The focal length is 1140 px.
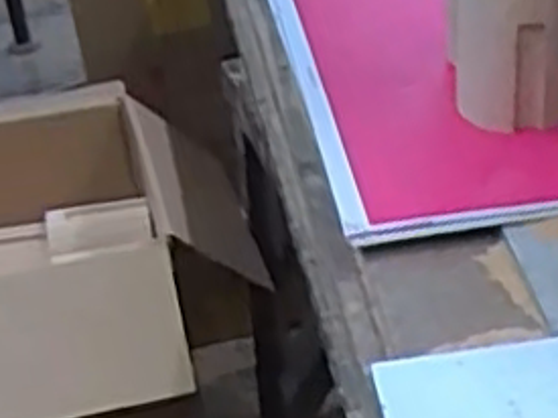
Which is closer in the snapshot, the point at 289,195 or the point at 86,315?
the point at 289,195

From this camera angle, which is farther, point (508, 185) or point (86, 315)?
point (86, 315)

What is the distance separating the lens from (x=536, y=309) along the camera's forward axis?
2.064 ft

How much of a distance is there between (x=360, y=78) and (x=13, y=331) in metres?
0.330

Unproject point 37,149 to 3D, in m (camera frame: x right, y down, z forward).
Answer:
(-0.243, -0.061, 1.157)

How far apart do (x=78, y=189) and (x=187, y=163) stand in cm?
11.5

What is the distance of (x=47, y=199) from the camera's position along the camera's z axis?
1.157m

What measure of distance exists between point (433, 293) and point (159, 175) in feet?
1.808

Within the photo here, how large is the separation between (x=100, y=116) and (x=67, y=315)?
32.0 cm

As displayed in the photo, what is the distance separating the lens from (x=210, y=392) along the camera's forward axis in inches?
61.82

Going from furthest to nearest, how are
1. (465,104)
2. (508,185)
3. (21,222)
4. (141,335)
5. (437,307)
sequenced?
(21,222), (141,335), (465,104), (508,185), (437,307)

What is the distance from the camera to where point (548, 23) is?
726 millimetres

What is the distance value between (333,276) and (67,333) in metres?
0.290

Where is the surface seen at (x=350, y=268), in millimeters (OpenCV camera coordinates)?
(42, 35, 673)

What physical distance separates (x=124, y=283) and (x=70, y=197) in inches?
11.40

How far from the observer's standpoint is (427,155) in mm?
777

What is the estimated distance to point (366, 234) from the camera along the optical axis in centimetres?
68.4

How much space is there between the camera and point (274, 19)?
96.0cm

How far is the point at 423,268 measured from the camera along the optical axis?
26.43 inches

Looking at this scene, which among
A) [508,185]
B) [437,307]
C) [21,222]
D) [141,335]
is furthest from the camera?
[21,222]

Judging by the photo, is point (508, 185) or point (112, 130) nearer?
point (508, 185)

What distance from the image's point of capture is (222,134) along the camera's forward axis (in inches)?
57.41

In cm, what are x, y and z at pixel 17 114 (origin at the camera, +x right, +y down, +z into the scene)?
(-27.2, -9.9, 119.5)
